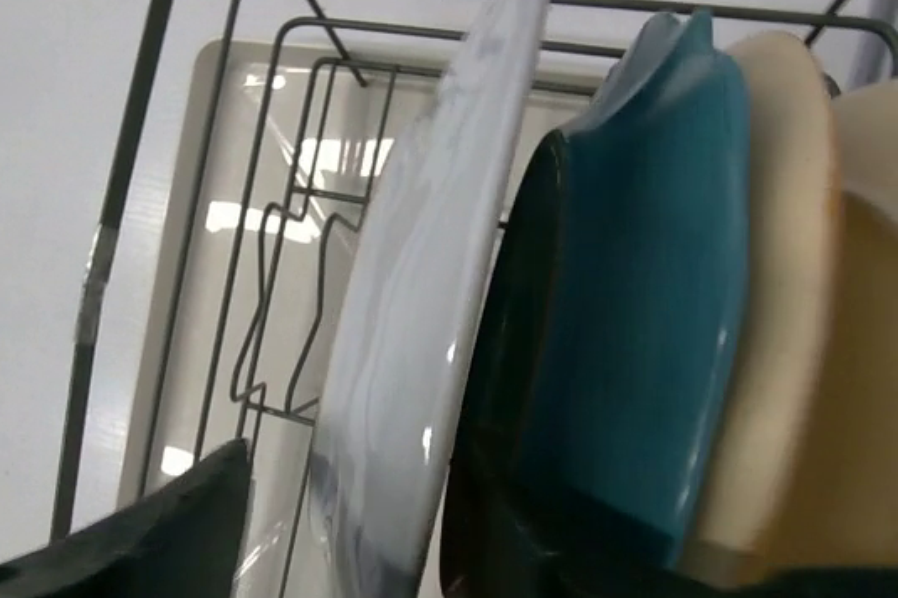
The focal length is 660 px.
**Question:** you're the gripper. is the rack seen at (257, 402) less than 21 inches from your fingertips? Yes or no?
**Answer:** yes

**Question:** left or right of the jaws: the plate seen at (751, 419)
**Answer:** right

